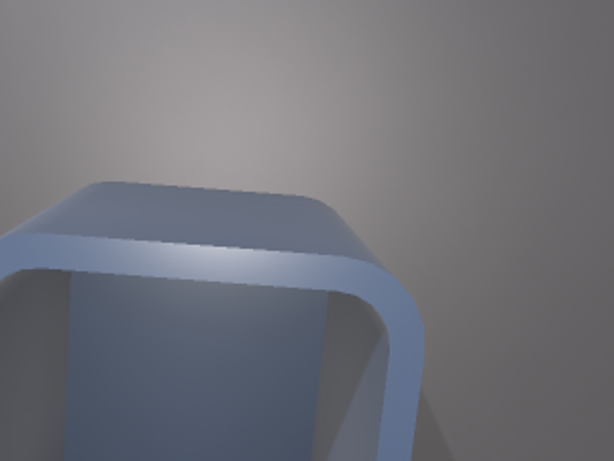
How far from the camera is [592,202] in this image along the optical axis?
0.224m

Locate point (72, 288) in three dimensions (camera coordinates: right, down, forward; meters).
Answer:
(-0.064, 0.016, 0.212)

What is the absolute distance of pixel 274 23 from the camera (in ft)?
0.684

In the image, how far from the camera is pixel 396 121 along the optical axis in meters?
0.216

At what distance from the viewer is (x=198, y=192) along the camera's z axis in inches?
7.98

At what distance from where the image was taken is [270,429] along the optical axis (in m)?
0.223

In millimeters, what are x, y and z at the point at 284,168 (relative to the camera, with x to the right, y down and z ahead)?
(-6, -17, 215)

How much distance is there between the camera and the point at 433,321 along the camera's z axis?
8.88 inches

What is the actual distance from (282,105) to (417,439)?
102 millimetres

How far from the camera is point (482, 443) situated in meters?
0.233

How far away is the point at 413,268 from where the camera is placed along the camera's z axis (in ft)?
0.730

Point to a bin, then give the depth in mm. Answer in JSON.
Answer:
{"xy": [172, 384], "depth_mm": 219}
